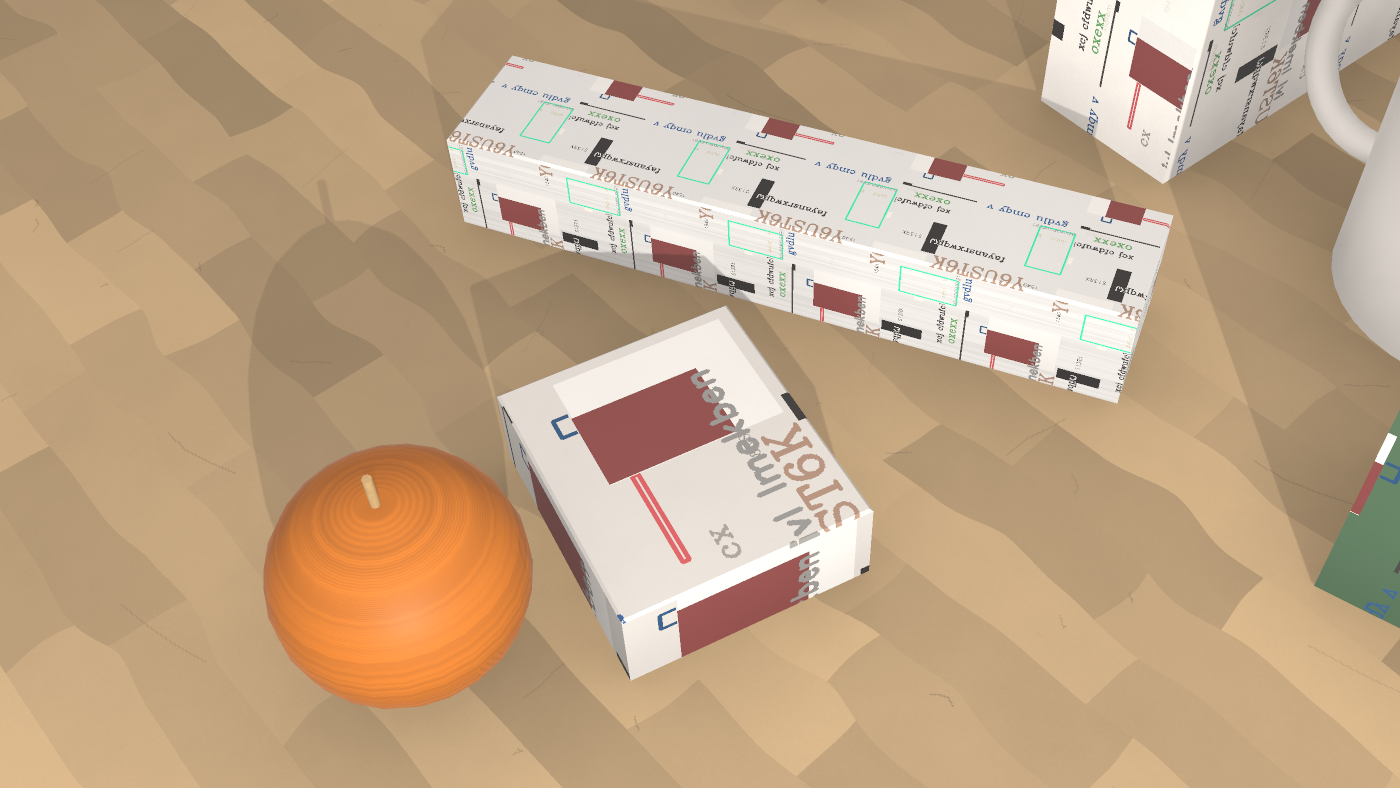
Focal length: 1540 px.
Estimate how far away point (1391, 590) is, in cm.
39.6
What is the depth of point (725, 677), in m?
0.403
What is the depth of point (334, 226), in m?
0.519
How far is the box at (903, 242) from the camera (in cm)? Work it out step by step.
Real size ~ 21.9 cm
Opposite edges: (460, 122), (1146, 309)
Apparent size = sqrt((1146 - 460)**2 + (309 - 122)**2) = 711 px
Depth = focal length * real size / apparent size = 1540 * 21.9 / 711 = 47.4 cm
